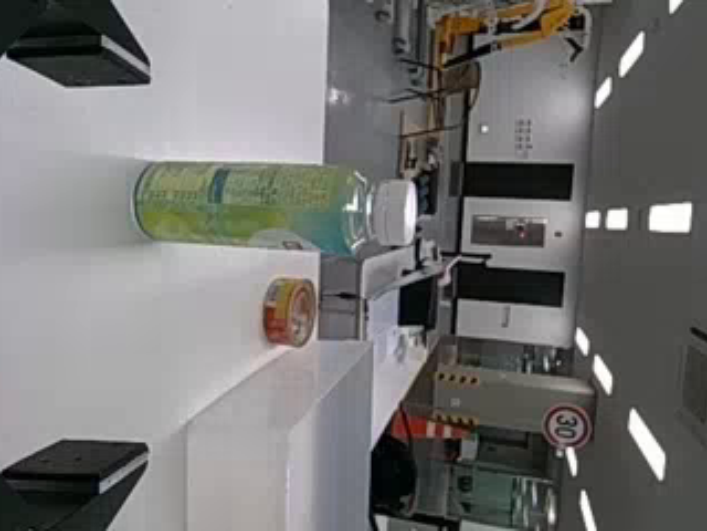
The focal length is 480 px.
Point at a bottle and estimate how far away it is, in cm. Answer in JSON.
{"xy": [294, 206], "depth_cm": 28.5}
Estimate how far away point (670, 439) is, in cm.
435.0
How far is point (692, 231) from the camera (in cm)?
425.1
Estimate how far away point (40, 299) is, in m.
0.257
